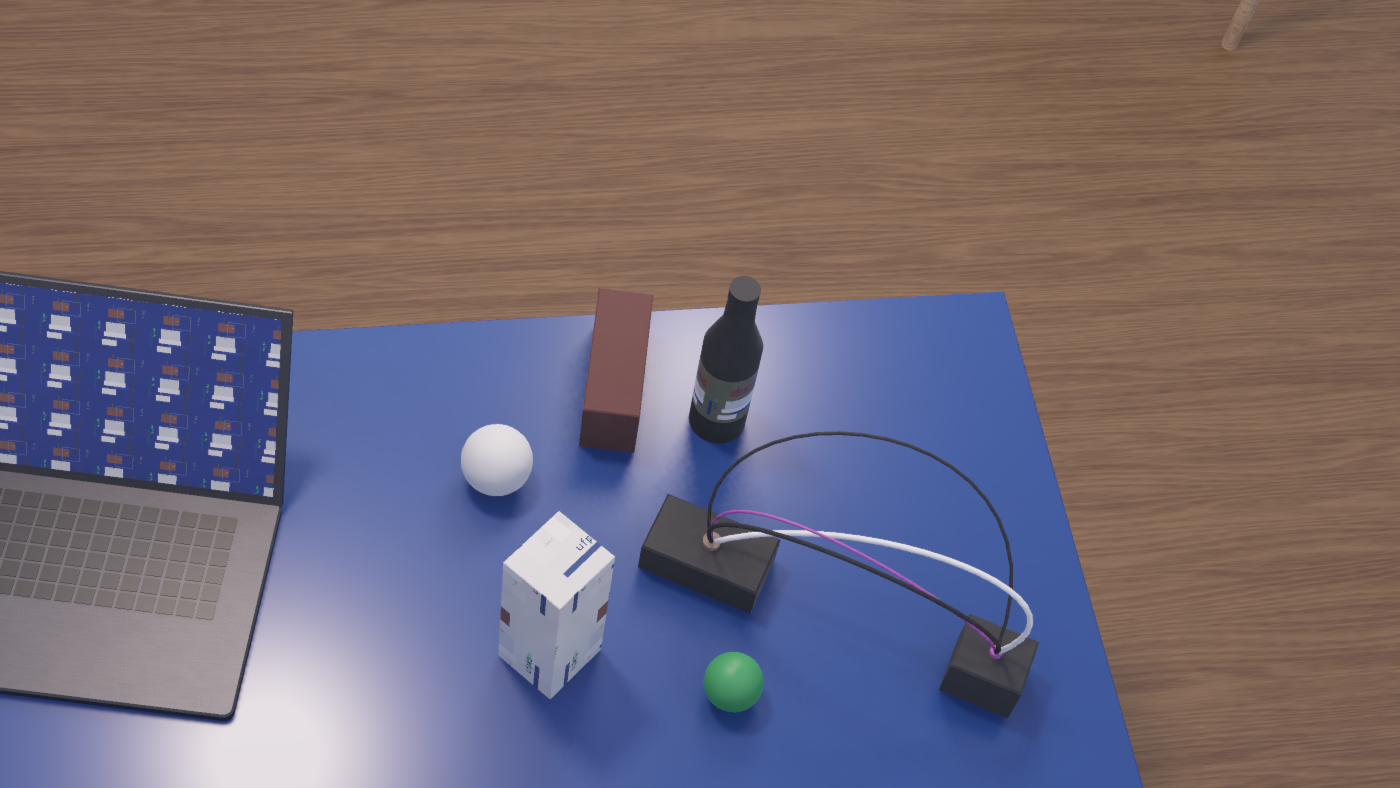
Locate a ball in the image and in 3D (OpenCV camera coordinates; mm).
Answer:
(496, 460), at (-199, 65, 1924)

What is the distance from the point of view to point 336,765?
180.5cm

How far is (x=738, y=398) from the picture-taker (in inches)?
77.75

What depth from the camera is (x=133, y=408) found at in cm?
188.8

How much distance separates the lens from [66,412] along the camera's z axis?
1891 mm

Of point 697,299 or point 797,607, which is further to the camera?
point 697,299

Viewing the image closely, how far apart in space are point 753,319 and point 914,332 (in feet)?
1.027

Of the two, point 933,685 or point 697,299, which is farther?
point 697,299

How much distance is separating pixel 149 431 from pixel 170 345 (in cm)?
9.6

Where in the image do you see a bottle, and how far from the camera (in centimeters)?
(728, 367), 192.6 centimeters

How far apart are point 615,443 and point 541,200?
114.6 cm

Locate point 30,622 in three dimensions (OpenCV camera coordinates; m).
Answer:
(-0.625, 0.213, 1.836)

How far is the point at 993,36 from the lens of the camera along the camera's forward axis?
3.394m

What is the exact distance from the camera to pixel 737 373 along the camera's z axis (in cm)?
193.4

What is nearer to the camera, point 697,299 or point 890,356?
point 890,356

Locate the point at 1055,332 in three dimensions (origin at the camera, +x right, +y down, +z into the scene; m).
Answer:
(0.552, -0.096, 3.056)

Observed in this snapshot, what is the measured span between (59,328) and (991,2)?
6.674ft

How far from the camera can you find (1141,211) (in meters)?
3.211

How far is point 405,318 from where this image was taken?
9.635 feet
